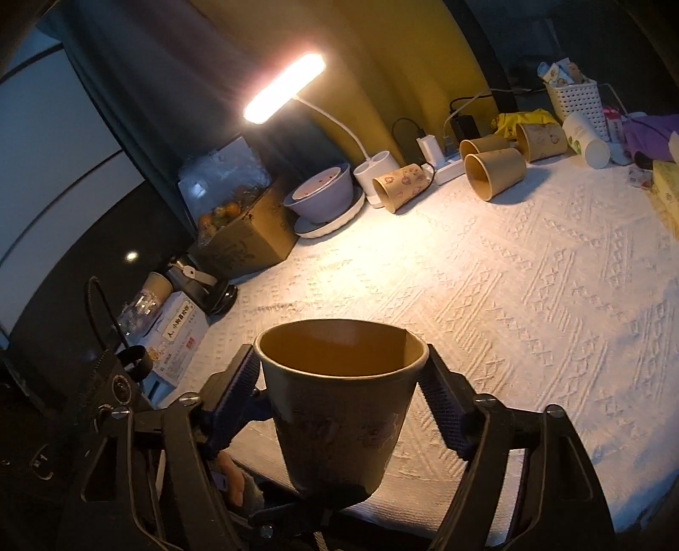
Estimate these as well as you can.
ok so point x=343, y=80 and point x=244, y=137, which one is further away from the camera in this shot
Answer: point x=244, y=137
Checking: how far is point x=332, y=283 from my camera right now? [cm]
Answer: 39.7 cm
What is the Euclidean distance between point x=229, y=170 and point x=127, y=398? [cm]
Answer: 58.9 cm
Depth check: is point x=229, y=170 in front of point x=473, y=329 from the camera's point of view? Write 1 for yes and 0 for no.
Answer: 0
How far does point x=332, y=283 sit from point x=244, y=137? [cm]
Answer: 46.1 cm
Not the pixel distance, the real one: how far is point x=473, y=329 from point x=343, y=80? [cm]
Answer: 46.3 cm
